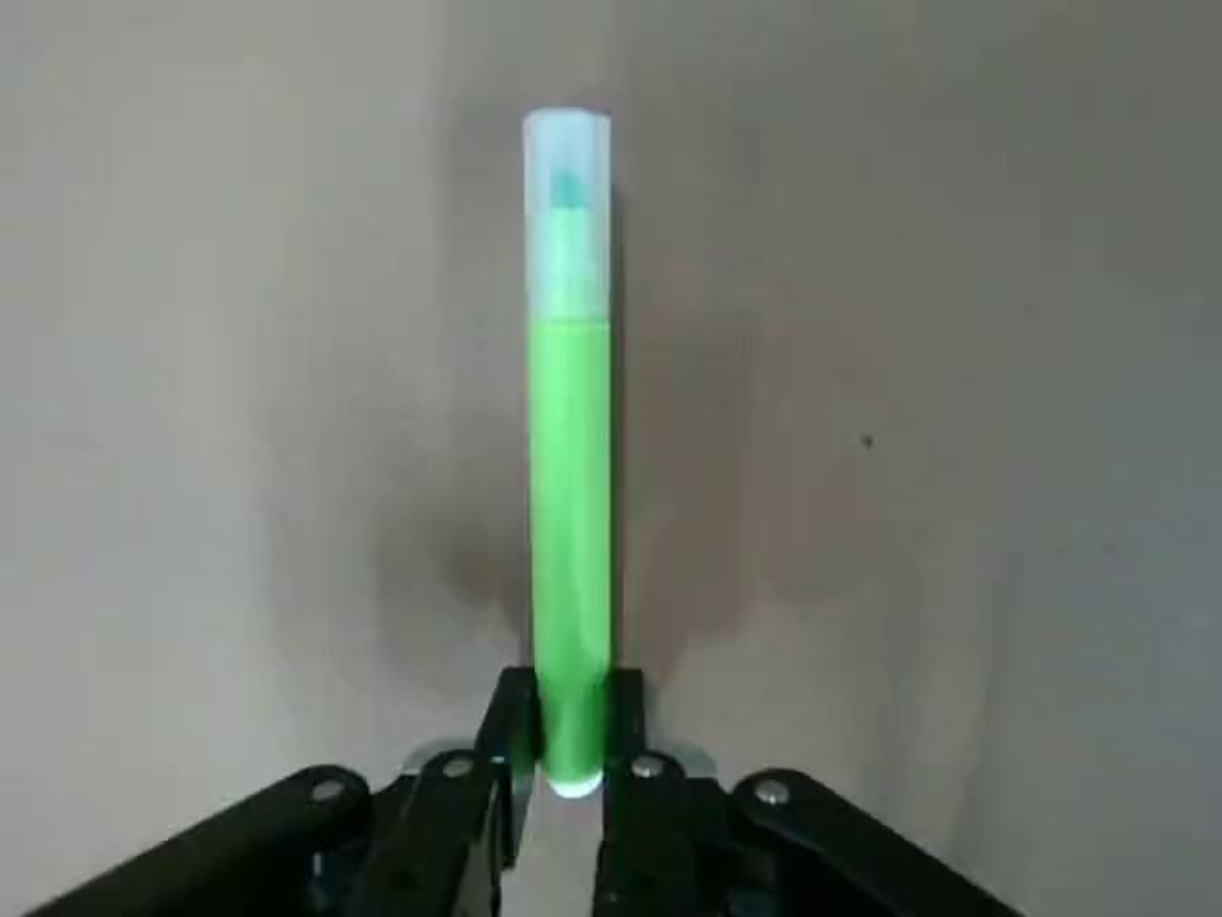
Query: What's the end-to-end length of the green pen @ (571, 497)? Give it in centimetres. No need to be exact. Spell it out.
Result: twelve centimetres
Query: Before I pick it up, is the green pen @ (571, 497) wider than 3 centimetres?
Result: no
